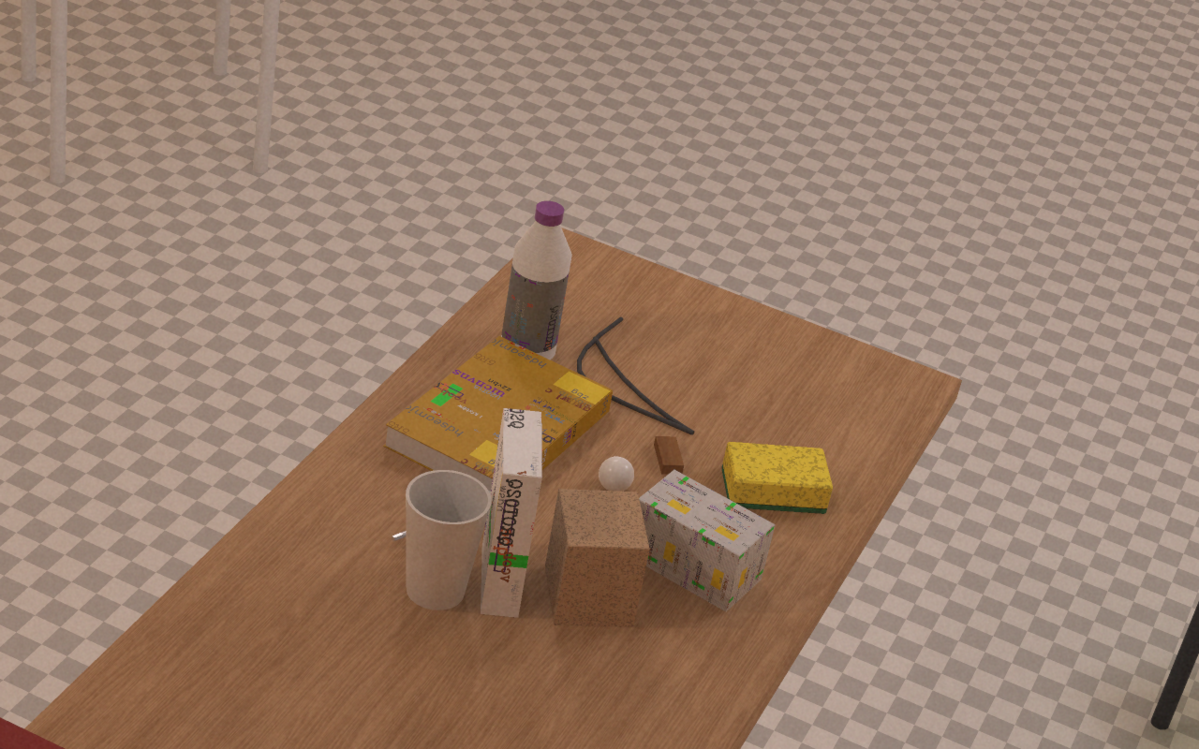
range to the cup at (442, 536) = 2.03m
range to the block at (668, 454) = 2.33m
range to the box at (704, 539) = 2.13m
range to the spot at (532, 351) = 2.43m
